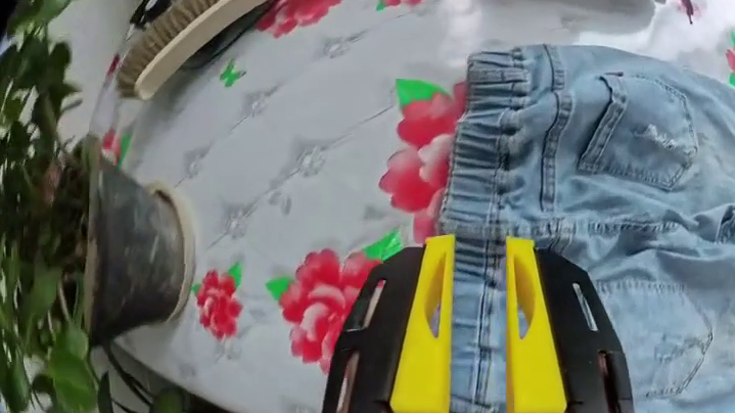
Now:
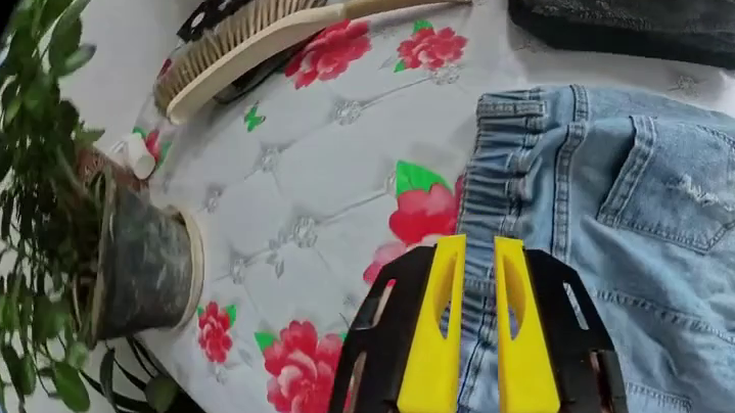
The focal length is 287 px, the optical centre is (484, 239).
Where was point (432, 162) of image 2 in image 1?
[429, 75]
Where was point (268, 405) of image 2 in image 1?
[294, 360]
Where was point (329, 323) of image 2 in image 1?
[351, 242]
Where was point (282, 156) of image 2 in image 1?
[271, 99]
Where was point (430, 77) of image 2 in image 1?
[412, 11]
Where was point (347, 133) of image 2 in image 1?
[339, 66]
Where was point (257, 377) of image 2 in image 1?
[276, 333]
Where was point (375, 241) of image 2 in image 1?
[387, 151]
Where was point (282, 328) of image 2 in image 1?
[298, 266]
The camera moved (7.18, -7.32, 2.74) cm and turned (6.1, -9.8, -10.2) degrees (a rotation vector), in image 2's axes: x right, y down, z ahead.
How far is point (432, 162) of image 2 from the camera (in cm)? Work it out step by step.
In image 1: (429, 75)
Lens distortion: too large to triangulate
Estimated depth ≈ 27.7 cm
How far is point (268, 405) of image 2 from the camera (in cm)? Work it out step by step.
In image 1: (294, 360)
Lens distortion: too large to triangulate
Estimated depth ≈ 24.3 cm
